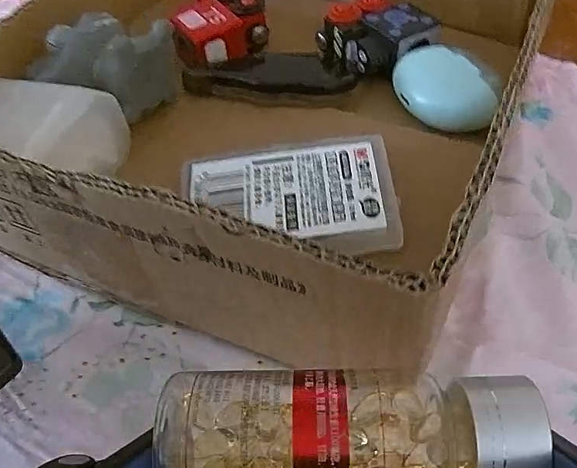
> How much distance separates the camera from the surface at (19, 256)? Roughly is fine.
0.25 metres or so.
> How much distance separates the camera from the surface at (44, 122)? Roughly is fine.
0.23 metres or so.
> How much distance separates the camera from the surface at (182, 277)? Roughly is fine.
0.19 metres or so.
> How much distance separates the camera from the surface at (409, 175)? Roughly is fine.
0.24 metres or so.
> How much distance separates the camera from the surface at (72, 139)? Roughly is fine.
0.23 metres or so.
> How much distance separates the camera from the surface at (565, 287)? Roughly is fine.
0.22 metres or so.
